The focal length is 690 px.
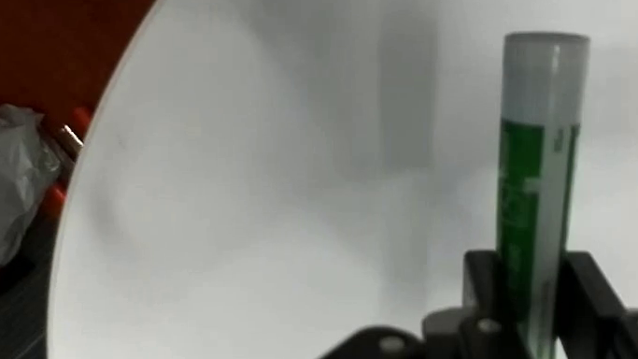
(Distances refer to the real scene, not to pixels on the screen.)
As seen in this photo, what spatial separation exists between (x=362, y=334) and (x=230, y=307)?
6.39 inches

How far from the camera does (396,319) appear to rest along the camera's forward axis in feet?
0.886

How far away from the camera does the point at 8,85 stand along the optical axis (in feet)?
3.449

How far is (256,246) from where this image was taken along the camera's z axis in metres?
0.268

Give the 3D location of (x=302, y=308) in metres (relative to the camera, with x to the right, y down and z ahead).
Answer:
(-0.006, 0.051, 0.274)

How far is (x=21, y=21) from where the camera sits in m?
1.016

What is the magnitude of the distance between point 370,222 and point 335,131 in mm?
37

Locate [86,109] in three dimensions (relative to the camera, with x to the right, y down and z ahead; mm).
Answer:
(-331, -98, 1046)

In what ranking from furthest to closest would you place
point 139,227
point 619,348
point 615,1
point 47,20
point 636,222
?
1. point 47,20
2. point 139,227
3. point 636,222
4. point 615,1
5. point 619,348

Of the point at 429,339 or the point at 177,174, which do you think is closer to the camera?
the point at 429,339

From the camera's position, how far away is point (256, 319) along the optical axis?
0.911 ft

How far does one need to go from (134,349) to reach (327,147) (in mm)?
119

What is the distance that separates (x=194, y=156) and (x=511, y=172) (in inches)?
5.63

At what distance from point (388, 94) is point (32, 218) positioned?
3.203ft

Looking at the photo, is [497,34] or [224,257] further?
[224,257]

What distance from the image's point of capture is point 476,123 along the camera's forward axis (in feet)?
0.794

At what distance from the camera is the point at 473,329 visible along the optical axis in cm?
12.3

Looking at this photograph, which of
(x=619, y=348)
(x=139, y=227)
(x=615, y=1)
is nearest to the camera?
(x=619, y=348)

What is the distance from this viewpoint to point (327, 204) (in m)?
0.259

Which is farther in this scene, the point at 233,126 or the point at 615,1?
the point at 233,126

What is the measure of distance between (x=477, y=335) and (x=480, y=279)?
3.0 centimetres

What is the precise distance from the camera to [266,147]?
0.255 m

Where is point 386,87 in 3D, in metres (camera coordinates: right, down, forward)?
(0.024, -0.032, 0.242)
